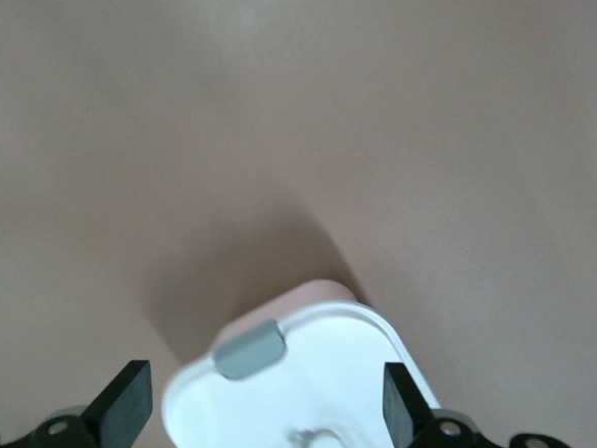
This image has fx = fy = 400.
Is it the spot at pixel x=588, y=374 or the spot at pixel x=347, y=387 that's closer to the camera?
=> spot at pixel x=347, y=387
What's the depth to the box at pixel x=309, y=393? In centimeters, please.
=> 35.1
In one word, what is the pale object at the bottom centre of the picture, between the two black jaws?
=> Container
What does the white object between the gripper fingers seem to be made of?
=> Smooth plastic
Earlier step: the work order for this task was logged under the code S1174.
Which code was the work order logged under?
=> The work order was logged under the code S1174.
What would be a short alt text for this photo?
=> Gripper jaws around a white-lidded container
